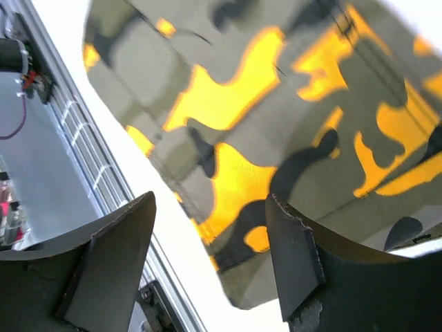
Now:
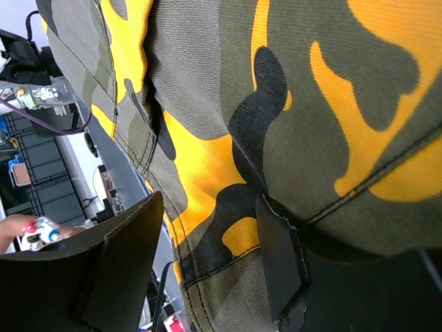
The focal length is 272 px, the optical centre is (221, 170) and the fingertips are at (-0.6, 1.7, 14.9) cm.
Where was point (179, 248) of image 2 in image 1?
[212, 246]
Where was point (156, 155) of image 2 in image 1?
[194, 174]
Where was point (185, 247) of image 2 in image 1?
[216, 245]
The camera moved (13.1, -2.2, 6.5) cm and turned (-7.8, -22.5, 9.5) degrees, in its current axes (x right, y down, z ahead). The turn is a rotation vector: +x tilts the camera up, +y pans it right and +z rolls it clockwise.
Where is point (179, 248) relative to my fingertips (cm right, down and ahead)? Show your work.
Match in image 1: (212, 246)
Lens distortion: small
With the camera's turn undone = (212, 246) rotated by (7.8, 22.5, -9.5) degrees = (332, 202)
Disparity in x = 332 − 179 = 153 px
Pixels from centre = 332 − 221 = 111 px
Depth = (focal length × move right − pixels from centre × move ahead) ÷ disparity = (272 × 13.1 − 111 × 6.5) ÷ 153 = (3563.2 − 721.5) ÷ 153 = 2841.7 ÷ 153 = 18.6 cm
Right of the camera = (x − centre x) × depth ÷ focal length = (179 − 221) × 18.6 ÷ 272 = -2.9 cm
Down from the camera = (y − centre y) × depth ÷ focal length = (248 − 170) × 18.6 ÷ 272 = 5.3 cm
From the fingertips = (right, down, depth) − fingertips = (-2.9, 5.3, 18.6) − (-0.6, 1.7, 14.9) = (-2.3, 3.6, 3.7) cm
Would closing now pinch that exact spot? no
